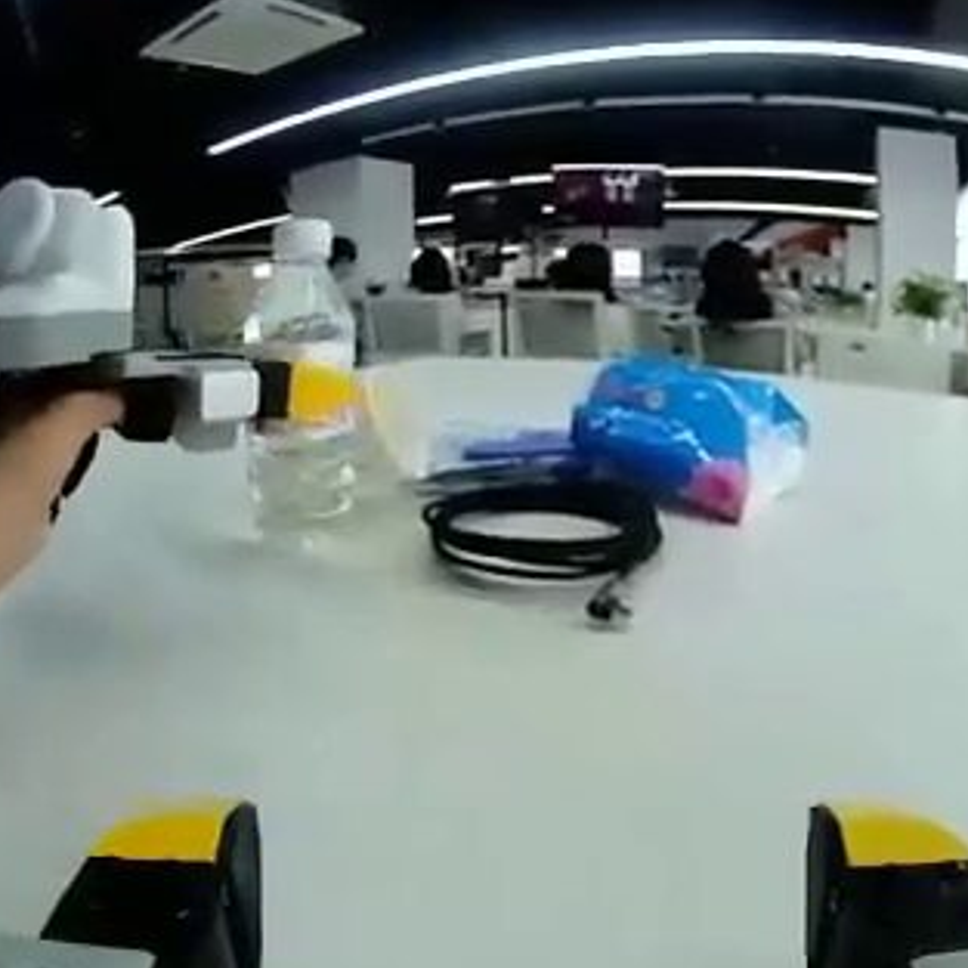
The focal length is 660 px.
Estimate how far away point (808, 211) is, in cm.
521.0
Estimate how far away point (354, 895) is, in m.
0.146
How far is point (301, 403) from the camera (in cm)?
30.4
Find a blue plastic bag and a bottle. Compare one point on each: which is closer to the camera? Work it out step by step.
Blue plastic bag: at (712, 440), depth ~ 39.5 cm
Bottle: at (298, 462), depth ~ 33.2 cm
Depths: 33.2 < 39.5
Answer: bottle
